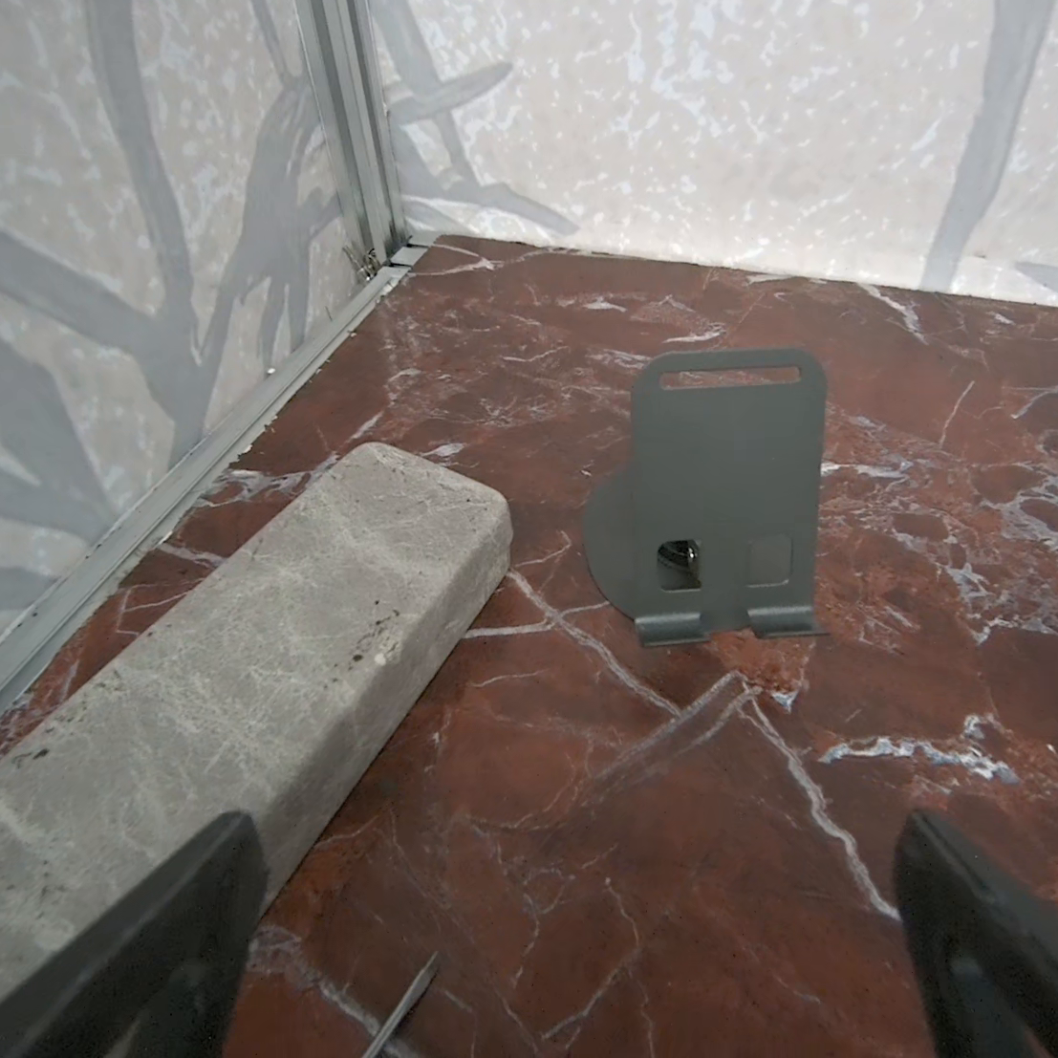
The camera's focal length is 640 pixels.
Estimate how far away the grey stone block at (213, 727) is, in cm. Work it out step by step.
Physical size ≈ 7.1 cm
Edge pixels: (136, 640), (315, 841)
Size in the image = √((315 - 136)² + (841 - 640)²) = 269 px
Distance = focal length × physical size / size in the image = 640 × 7.1 / 269 = 16.9 cm
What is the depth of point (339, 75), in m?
0.41
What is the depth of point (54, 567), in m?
0.29
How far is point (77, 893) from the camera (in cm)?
13.6
